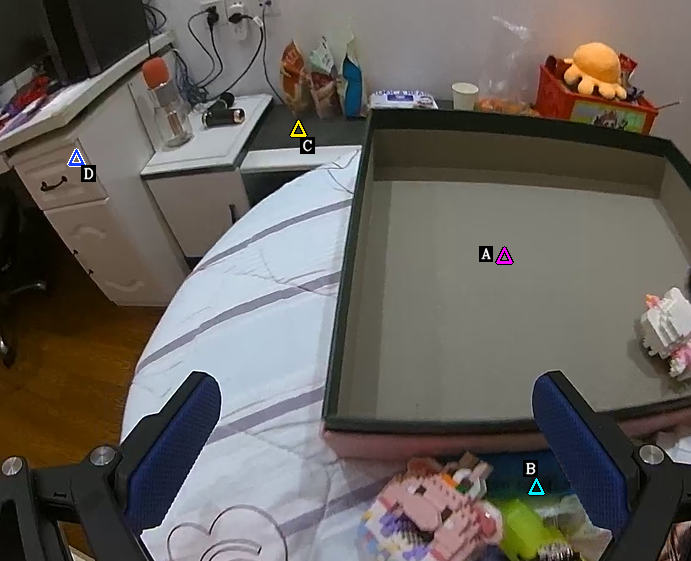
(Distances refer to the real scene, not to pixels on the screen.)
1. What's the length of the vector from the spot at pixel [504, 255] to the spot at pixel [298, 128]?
0.885m
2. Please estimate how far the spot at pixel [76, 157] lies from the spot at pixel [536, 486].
0.971m
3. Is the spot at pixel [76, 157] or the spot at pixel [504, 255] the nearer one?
the spot at pixel [504, 255]
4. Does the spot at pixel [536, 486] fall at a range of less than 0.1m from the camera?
nope
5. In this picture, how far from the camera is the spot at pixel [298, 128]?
0.988m
